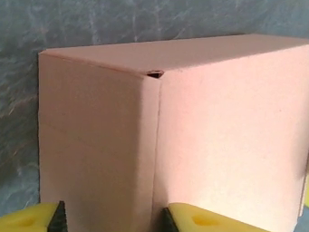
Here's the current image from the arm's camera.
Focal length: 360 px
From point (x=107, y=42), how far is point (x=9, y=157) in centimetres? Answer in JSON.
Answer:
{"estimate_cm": 5.0}
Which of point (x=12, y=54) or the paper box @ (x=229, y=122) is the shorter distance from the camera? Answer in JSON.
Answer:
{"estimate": "point (x=12, y=54)"}
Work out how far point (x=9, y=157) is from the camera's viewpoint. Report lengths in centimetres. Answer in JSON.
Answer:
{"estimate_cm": 9.9}
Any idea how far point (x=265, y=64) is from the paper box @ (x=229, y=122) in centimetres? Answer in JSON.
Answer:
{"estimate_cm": 2.9}
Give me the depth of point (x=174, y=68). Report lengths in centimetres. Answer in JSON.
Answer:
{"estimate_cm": 8.3}
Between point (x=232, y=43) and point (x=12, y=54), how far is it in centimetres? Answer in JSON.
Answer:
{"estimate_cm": 9.0}
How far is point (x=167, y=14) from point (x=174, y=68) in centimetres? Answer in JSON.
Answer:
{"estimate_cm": 6.9}
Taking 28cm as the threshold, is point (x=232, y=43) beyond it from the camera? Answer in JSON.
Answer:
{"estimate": false}
